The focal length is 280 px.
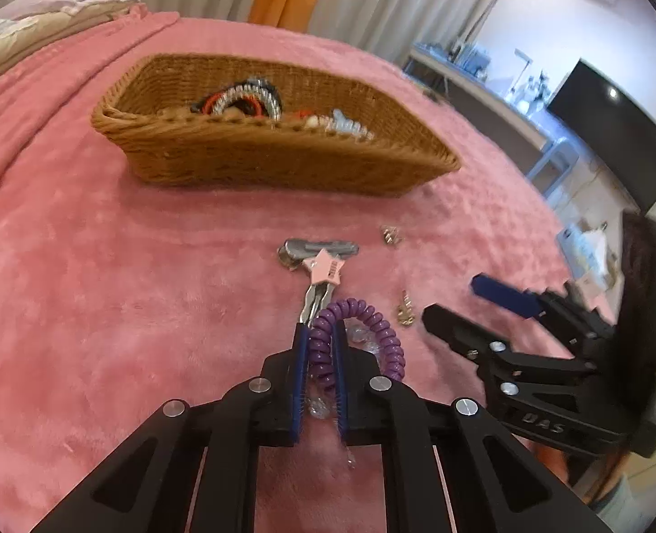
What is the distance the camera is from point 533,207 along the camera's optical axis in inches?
19.21

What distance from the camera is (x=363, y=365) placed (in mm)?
89

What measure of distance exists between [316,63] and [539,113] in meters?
1.799

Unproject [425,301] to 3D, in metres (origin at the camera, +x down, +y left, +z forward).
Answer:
(0.024, -0.067, 0.182)

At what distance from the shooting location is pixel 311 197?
0.673 ft

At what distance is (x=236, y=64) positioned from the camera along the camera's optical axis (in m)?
0.224

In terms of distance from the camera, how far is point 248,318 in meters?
0.131

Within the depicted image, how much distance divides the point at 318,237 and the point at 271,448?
0.421 feet

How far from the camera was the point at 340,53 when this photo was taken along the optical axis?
83.4 cm

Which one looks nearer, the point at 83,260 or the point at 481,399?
the point at 83,260

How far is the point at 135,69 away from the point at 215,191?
13.5 centimetres

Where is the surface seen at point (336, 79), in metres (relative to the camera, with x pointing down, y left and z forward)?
(-0.221, -0.012, 0.277)

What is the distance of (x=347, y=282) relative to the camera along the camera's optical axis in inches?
6.57

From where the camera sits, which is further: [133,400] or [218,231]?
[218,231]

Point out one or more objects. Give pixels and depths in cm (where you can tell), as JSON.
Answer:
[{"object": "wicker basket", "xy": [276, 161], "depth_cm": 16.7}, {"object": "star hair clip", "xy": [322, 279], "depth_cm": 14.8}, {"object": "purple coil bracelet", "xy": [368, 324]}]

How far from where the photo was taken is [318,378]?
0.116 metres

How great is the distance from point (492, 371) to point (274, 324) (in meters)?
0.106

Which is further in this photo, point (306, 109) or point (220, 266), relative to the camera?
point (306, 109)
